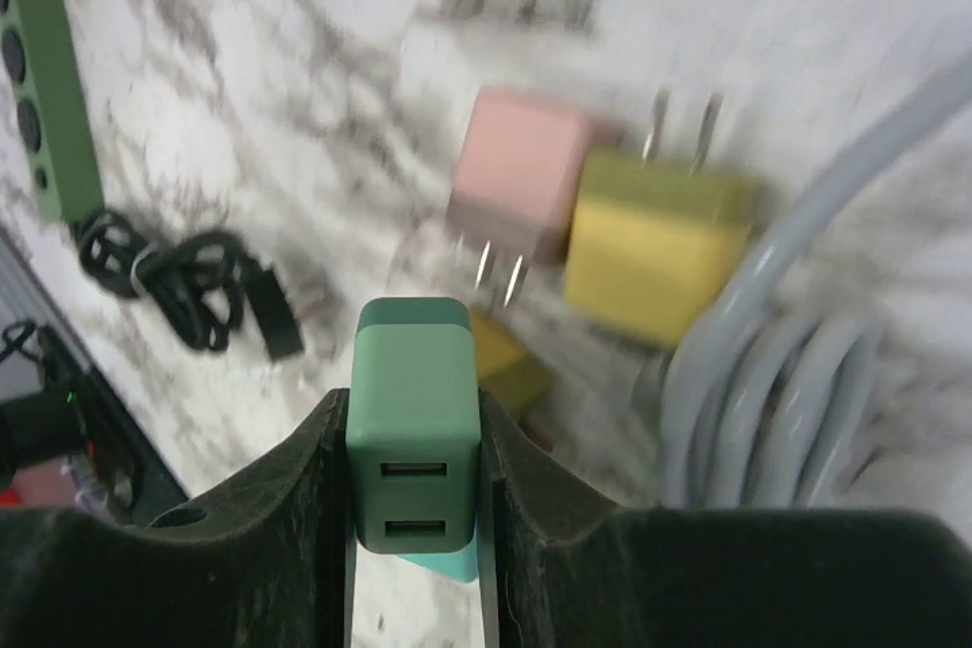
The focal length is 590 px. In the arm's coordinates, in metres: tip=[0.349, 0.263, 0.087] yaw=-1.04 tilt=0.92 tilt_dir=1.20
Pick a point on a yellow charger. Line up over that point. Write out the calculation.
Yellow charger: at (664, 215)
Where the gripper would land: (555, 349)
Offset right in the image ≈ 0.045 m
Offset up in the image ≈ 0.047 m
Image right, in the arm's axes = (cos(yaw), sin(yaw)) = (cos(-1.04), sin(-1.04)) = (0.506, -0.862)
Image up, in the arm's axes = (-sin(yaw), cos(yaw)) = (0.862, 0.506)
Move = offset right × image right + offset up × image up = 0.045 × (0.506, -0.862) + 0.047 × (0.862, 0.506) = (0.063, -0.015) m
Goal = tip + move = (0.349, 0.263) + (0.063, -0.015) = (0.412, 0.248) m
Distance to move = √(0.063² + (-0.015)²) = 0.065 m
Lined up to begin with (within 0.02 m)? 0.065 ≥ 0.02, so no
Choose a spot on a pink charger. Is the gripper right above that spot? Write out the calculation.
Pink charger: at (533, 135)
Where the gripper would land: (555, 349)
Offset right in the image ≈ 0.007 m, ignoring height (the point only appears left of the landing spot because of the viewpoint)
Offset up in the image ≈ 0.068 m
Image right, in the arm's axes = (cos(yaw), sin(yaw)) = (cos(-1.04), sin(-1.04)) = (0.506, -0.862)
Image up, in the arm's axes = (-sin(yaw), cos(yaw)) = (0.862, 0.506)
Move = offset right × image right + offset up × image up = 0.007 × (0.506, -0.862) + 0.068 × (0.862, 0.506) = (0.062, 0.028) m
Goal = tip + move = (0.349, 0.263) + (0.062, 0.028) = (0.411, 0.291) m
Distance to move = √(0.062² + 0.028²) = 0.068 m
Lined up (within 0.02 m)? 0.068 ≥ 0.02, so no
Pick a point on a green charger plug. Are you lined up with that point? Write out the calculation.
Green charger plug: at (413, 397)
Where the gripper would land: (555, 349)
Offset right in the image ≈ 0.020 m, ignoring height (the point only appears left of the landing spot because of the viewpoint)
Offset up in the image ≈ 0.012 m, ignoring height (the point only appears below the landing spot because of the viewpoint)
Image right, in the arm's axes = (cos(yaw), sin(yaw)) = (cos(-1.04), sin(-1.04)) = (0.506, -0.862)
Image up, in the arm's axes = (-sin(yaw), cos(yaw)) = (0.862, 0.506)
Move = offset right × image right + offset up × image up = 0.020 × (0.506, -0.862) + 0.012 × (0.862, 0.506) = (0.020, -0.011) m
Goal = tip + move = (0.349, 0.263) + (0.020, -0.011) = (0.369, 0.252) m
Distance to move = √(0.020² + (-0.011)²) = 0.023 m
Lined up (within 0.02 m)? 0.023 ≥ 0.02, so no
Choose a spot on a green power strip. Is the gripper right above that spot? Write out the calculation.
Green power strip: at (41, 46)
Where the gripper would land: (555, 349)
Offset right in the image ≈ -0.368 m
Offset up in the image ≈ 0.158 m
Image right, in the arm's axes = (cos(yaw), sin(yaw)) = (cos(-1.04), sin(-1.04)) = (0.506, -0.862)
Image up, in the arm's axes = (-sin(yaw), cos(yaw)) = (0.862, 0.506)
Move = offset right × image right + offset up × image up = -0.368 × (0.506, -0.862) + 0.158 × (0.862, 0.506) = (-0.050, 0.397) m
Goal = tip + move = (0.349, 0.263) + (-0.050, 0.397) = (0.299, 0.660) m
Distance to move = √((-0.050)² + 0.397²) = 0.400 m
Lined up (within 0.02 m)? 0.400 ≥ 0.02, so no
